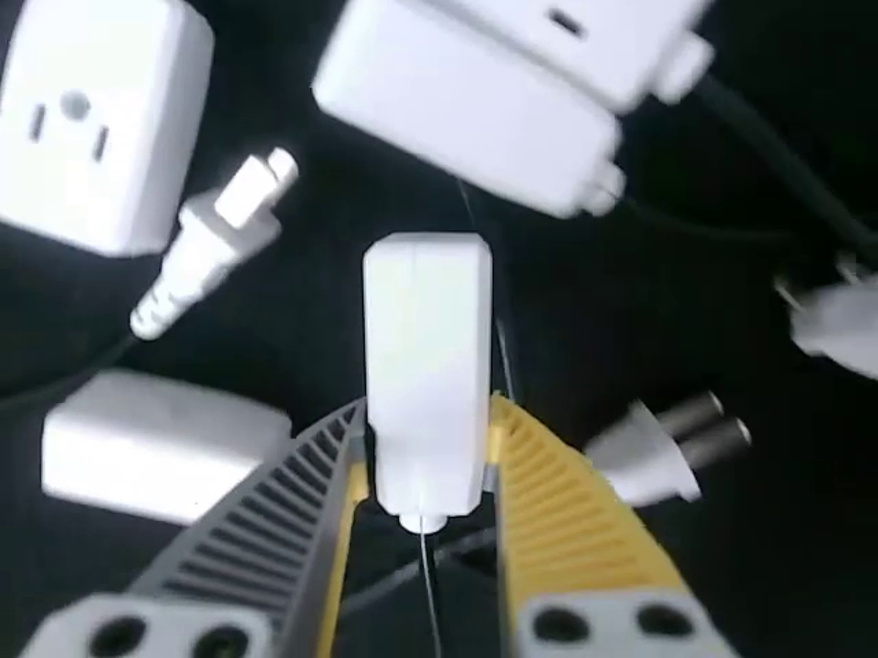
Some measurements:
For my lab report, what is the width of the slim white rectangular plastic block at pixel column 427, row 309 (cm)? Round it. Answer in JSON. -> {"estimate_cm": 2}
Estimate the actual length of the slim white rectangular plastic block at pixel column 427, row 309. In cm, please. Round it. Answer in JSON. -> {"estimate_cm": 6}
